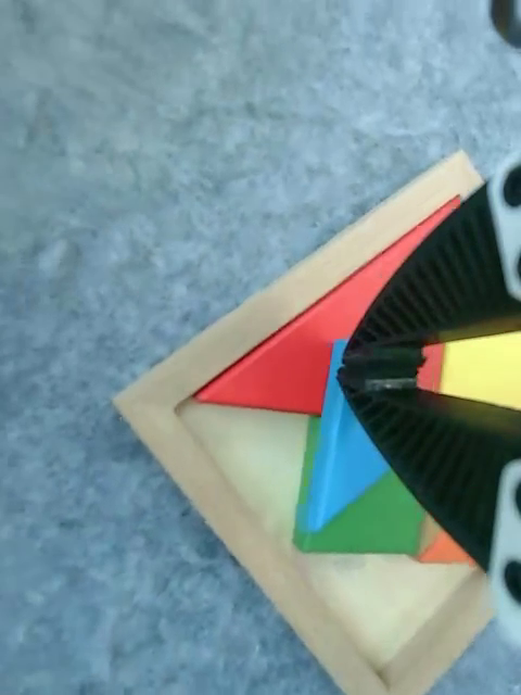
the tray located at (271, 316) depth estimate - 12cm.
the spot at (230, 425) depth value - 13cm.
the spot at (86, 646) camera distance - 12cm.
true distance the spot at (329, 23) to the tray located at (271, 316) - 9cm.
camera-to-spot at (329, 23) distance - 14cm.
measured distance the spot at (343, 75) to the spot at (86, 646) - 16cm.
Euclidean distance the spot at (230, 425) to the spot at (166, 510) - 3cm.
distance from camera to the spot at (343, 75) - 14cm.
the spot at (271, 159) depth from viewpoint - 13cm.
